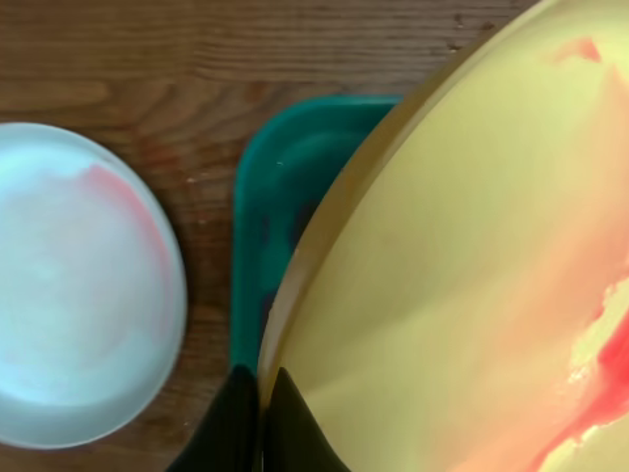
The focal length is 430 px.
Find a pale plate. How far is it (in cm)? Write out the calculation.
Position in the image: (34, 283)
Endpoints: (33, 123), (33, 447)
Size in pixels = 447 - 123 = 324 px
Physical size ≈ 18.9 cm
Depth = focal length · physical size / size in pixels = 430 · 18.9 / 324 = 25.1 cm
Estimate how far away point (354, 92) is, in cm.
22.2
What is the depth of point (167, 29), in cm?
23.4
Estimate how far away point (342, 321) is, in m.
0.103
